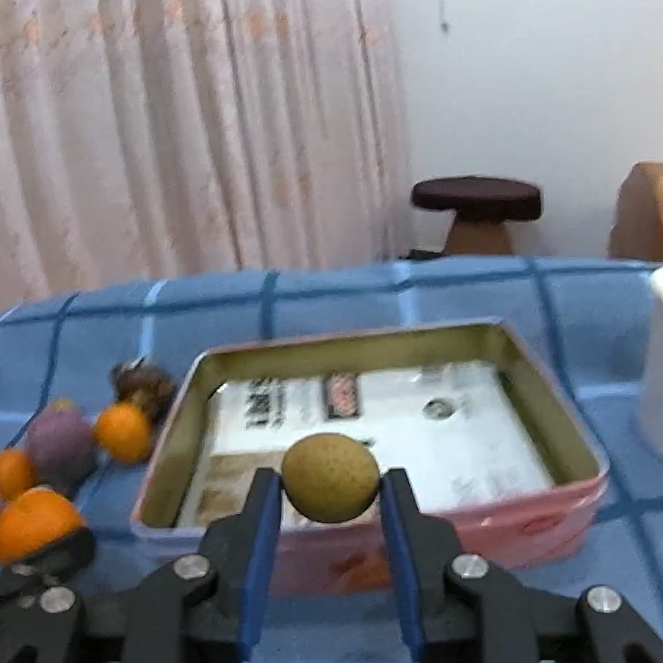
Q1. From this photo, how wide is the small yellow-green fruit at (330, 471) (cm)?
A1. It's about 2.7 centimeters across.

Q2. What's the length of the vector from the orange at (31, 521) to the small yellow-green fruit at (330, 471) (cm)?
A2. About 13.1 centimeters, straight-line.

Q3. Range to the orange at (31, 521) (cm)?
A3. I'd say 14.9 centimeters.

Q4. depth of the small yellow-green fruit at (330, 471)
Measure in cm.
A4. About 11.7 centimeters from the camera.

